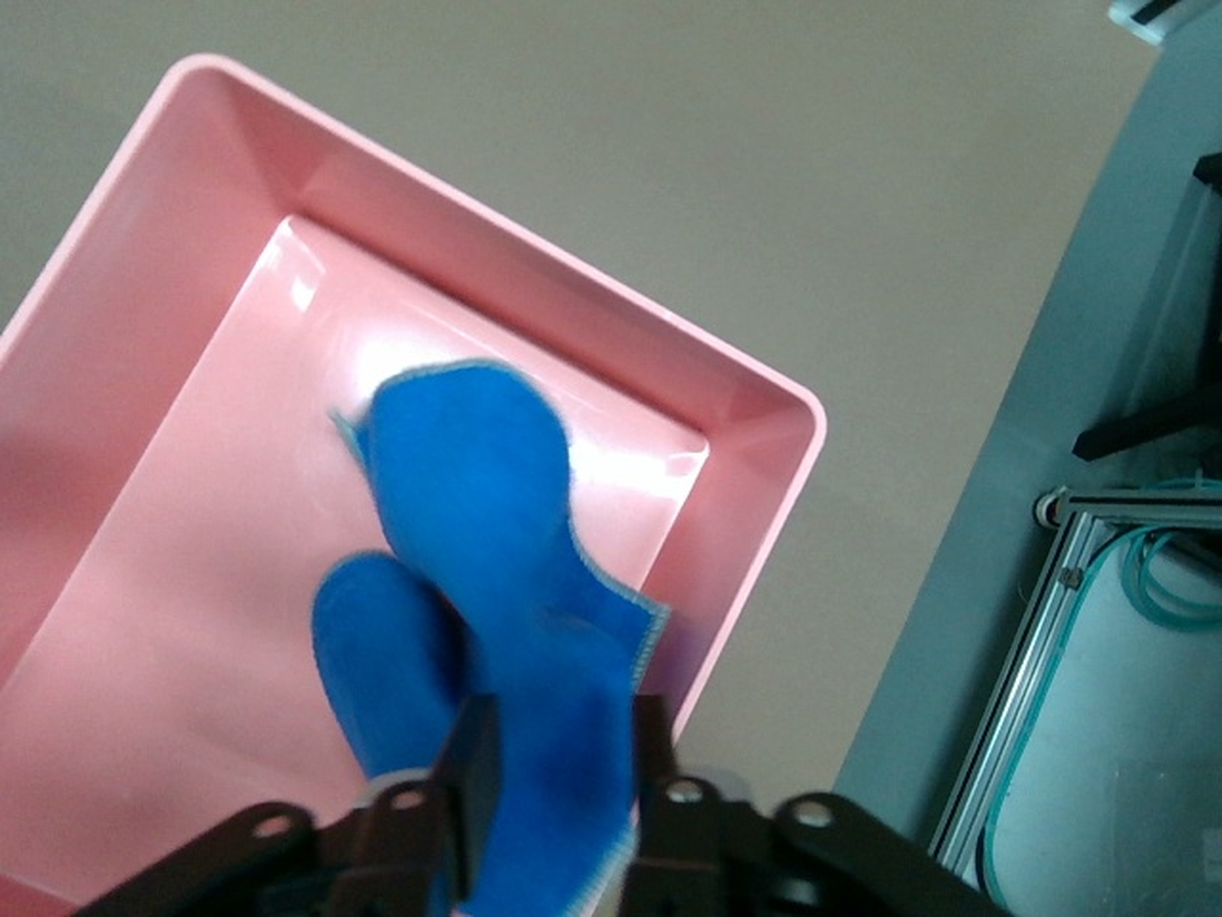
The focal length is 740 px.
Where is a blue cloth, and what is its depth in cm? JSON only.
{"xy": [489, 600], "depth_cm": 23.9}
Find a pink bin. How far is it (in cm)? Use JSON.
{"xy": [256, 262], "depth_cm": 31.9}
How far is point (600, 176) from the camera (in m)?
0.348
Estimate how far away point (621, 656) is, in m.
0.188
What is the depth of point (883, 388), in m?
0.367
